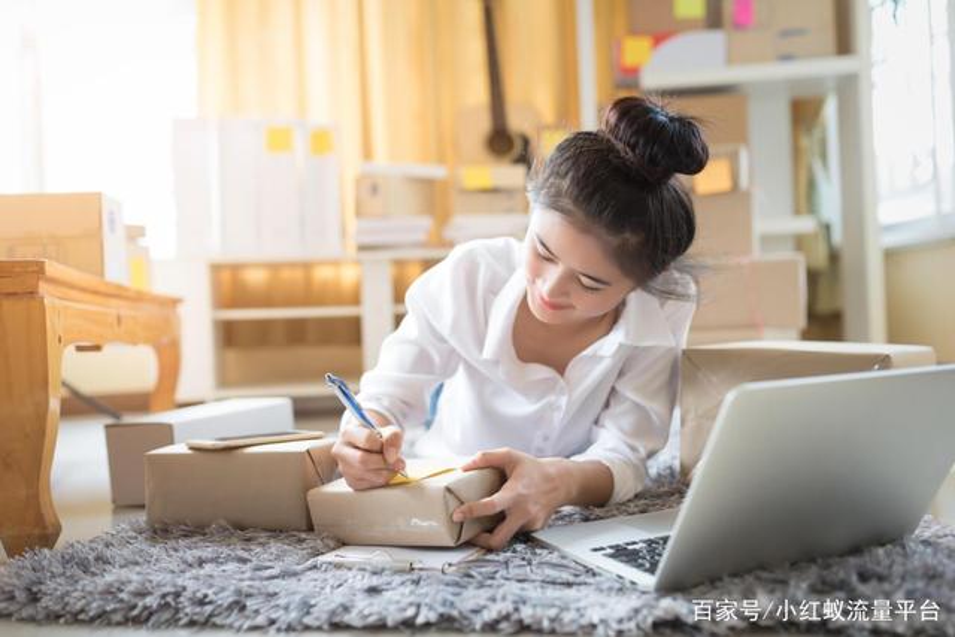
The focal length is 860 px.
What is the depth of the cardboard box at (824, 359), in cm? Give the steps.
Edge pixels: (680, 470), (935, 351)
Actual size ≈ 37.5 cm
Size in the image = √((935 − 680)² + (470 − 351)²) = 281 px
Distance = focal length × actual size / size in the image = 860 × 37.5 / 281 = 114.8 cm
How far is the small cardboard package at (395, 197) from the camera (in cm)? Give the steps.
Edge pixels: (356, 197), (434, 200)
Actual size ≈ 24.5 cm
Size in the image = √((434 − 356)² + (200 − 197)²) = 78 px
Distance = focal length × actual size / size in the image = 860 × 24.5 / 78 = 270.1 cm
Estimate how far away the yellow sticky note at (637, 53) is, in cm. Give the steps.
Edge pixels: (620, 45), (655, 45)
Actual size ≈ 9.2 cm
Size in the image = 655 − 620 = 35 px
Distance = focal length × actual size / size in the image = 860 × 9.2 / 35 = 226.1 cm
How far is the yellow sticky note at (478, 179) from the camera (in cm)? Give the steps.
Edge pixels: (459, 178), (494, 178)
Actual size ≈ 10.8 cm
Size in the image = 494 − 459 = 35 px
Distance = focal length × actual size / size in the image = 860 × 10.8 / 35 = 265.4 cm
